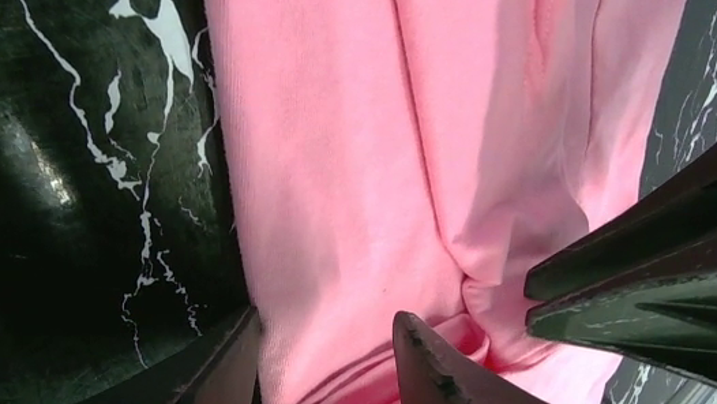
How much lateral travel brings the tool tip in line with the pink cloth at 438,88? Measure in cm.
Seen from the wrist camera, the pink cloth at 438,88 is offset from the fingertips by 3.3 cm right.
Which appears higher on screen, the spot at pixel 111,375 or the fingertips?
In the photo, the fingertips appear higher than the spot at pixel 111,375.
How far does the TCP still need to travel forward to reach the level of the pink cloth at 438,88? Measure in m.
The remaining forward travel before the fingers are even with the pink cloth at 438,88 is 0.055 m.
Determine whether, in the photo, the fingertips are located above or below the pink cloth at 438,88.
In the photo, the fingertips are below the pink cloth at 438,88.
